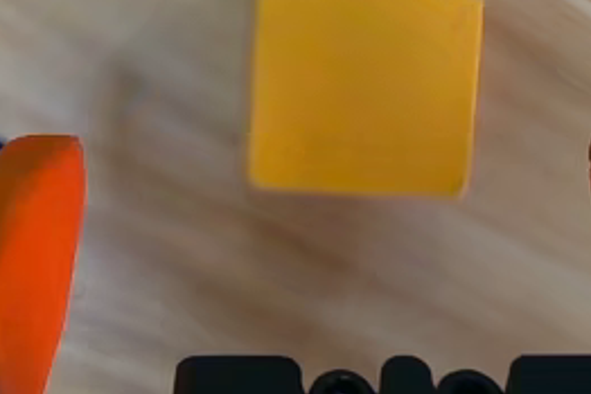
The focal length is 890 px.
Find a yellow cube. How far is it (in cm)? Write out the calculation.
Location: (366, 61)
Edges: (254, 78), (474, 93)
Size in the image = √((474 - 254)² + (93 - 78)²) = 221 px
Real size ≈ 4.0 cm
Distance from the camera = focal length × real size / size in the image = 890 × 4.0 / 221 = 16.1 cm
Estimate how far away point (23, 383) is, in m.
0.108
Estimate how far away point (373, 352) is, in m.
0.205
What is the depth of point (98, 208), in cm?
19.4
